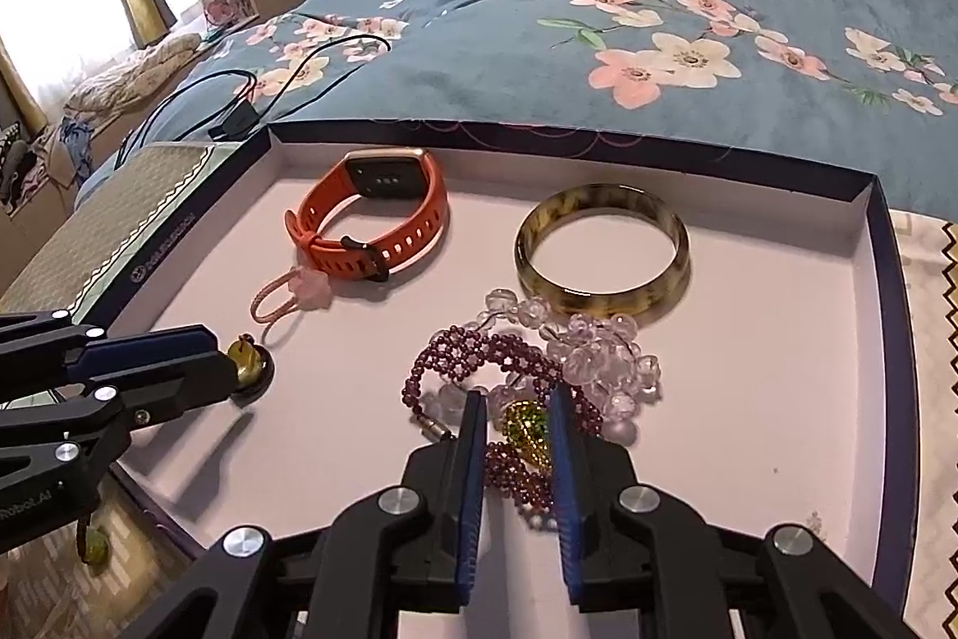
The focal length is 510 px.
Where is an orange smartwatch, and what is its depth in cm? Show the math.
Location: (381, 171)
Edges: (316, 268), (432, 157)
Size in the image = √((432 - 316)² + (268 - 157)²) = 161 px
True size ≈ 6.5 cm
Depth = focal length × true size / size in the image = 510 × 6.5 / 161 = 20.6 cm
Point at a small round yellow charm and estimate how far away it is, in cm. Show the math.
Location: (522, 419)
Edges: (522, 400), (527, 463)
Size in the image = √((527 - 522)² + (463 - 400)²) = 63 px
True size ≈ 1.8 cm
Depth = focal length × true size / size in the image = 510 × 1.8 / 63 = 14.6 cm
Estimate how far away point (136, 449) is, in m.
0.155
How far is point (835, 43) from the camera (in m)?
0.490
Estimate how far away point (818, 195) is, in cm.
15.8
